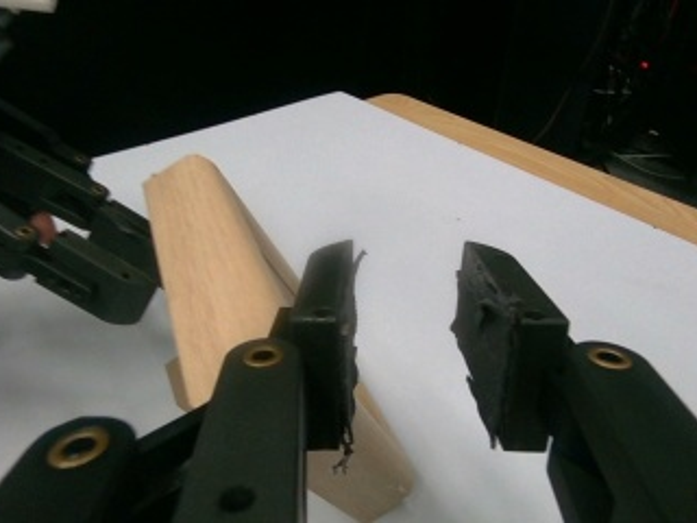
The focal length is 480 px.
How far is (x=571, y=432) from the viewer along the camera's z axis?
6.6cm

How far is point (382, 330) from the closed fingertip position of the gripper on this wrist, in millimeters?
174

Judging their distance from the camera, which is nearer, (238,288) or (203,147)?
(238,288)

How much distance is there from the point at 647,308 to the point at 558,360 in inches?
10.67

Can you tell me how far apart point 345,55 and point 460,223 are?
42.75 inches

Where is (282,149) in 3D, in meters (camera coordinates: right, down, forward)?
(-0.066, -0.112, 0.475)

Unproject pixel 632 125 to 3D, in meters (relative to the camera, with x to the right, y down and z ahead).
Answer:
(1.071, -0.513, 1.743)

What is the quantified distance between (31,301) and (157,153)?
21.1 centimetres

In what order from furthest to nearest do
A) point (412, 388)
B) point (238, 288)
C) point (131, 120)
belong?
point (131, 120) > point (412, 388) > point (238, 288)

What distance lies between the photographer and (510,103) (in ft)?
4.90

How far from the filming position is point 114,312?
0.18 m

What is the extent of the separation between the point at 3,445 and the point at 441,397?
8.35 inches

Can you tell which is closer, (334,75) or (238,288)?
(238,288)

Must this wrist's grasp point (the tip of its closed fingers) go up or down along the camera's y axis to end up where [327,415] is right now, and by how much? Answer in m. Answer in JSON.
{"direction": "down", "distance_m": 0.019}

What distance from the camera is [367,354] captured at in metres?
0.27

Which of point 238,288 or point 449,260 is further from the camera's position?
point 449,260

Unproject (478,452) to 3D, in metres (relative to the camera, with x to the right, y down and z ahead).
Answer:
(0.061, 0.090, 0.220)

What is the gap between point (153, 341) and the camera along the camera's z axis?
0.908ft

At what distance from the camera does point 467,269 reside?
107 millimetres

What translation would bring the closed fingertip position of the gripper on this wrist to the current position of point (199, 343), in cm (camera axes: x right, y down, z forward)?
(-5.1, 1.5, 1.3)

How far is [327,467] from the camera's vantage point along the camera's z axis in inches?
6.68

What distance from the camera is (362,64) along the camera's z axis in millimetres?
1381

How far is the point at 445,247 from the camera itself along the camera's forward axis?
346 mm

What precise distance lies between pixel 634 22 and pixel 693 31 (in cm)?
19.5

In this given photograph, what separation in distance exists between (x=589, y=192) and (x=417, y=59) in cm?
129.0

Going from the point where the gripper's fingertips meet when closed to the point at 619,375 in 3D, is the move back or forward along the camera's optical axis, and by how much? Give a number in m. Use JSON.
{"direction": "back", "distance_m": 0.048}

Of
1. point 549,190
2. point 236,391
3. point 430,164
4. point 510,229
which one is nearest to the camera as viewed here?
point 236,391
